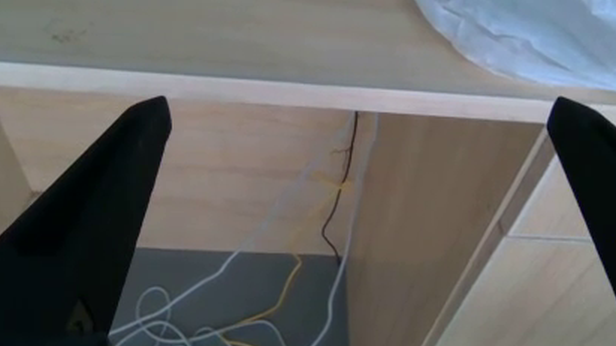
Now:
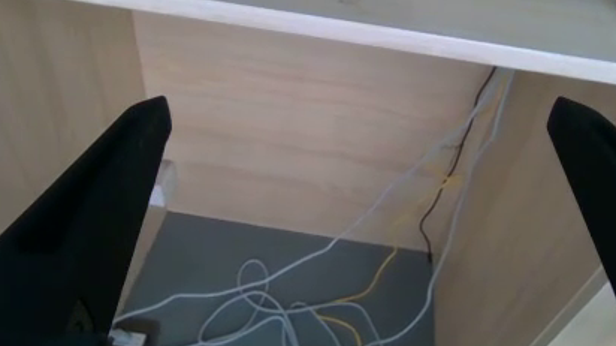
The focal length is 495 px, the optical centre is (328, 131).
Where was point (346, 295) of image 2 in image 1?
[254, 313]
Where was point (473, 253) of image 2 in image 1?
[368, 261]
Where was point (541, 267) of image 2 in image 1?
[414, 281]
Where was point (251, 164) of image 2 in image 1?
hidden
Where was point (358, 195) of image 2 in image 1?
[255, 207]
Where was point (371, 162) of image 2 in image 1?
[262, 173]
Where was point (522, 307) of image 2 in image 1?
[403, 323]
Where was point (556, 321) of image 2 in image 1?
[427, 341]
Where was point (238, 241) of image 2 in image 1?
[135, 268]
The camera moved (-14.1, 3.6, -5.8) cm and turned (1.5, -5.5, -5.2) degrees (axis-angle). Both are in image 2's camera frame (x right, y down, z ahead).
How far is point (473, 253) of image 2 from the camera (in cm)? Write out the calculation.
Match in image 1: (368, 261)
Lens distortion: small
Without the rotation = (368, 261) rotated by (-1.5, 5.5, 5.2) degrees = (404, 282)
Disparity in x = 404 − 473 = -69 px
Pixels from centre = 404 − 328 = 76 px
Depth = (focal length × move right − pixels from centre × move ahead) ÷ disparity = (495 × (-14.1) − 76 × (-5.8)) ÷ (-69) = (-6979.5 − (-440.8)) ÷ (-69) = -6538.7 ÷ (-69) = 94.8 cm
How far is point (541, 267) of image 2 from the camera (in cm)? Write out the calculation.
Match in image 1: (414, 281)
Lens distortion: small
Without the rotation = (414, 281) rotated by (-1.5, 5.5, 5.2) degrees = (450, 308)
Disparity in x = 450 − 541 = -91 px
Pixels from centre = 450 − 328 = 122 px
Depth = (focal length × move right − pixels from centre × move ahead) ÷ disparity = (495 × (-14.1) − 122 × (-5.8)) ÷ (-91) = (-6979.5 − (-707.6)) ÷ (-91) = -6271.9 ÷ (-91) = 68.9 cm
